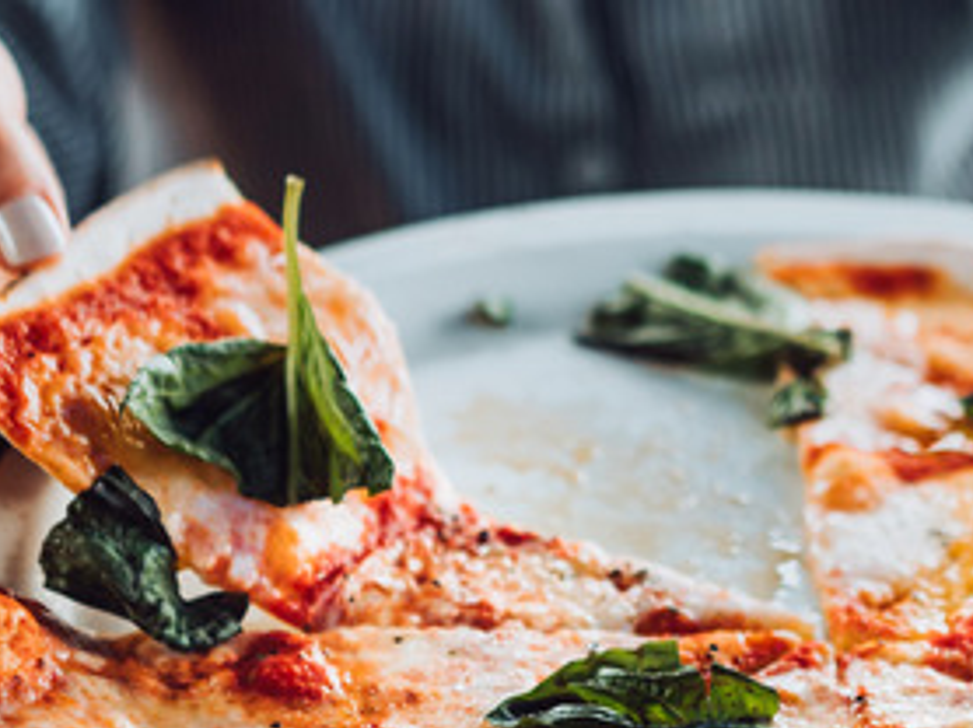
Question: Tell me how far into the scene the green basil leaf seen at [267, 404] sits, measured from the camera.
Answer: 507 mm

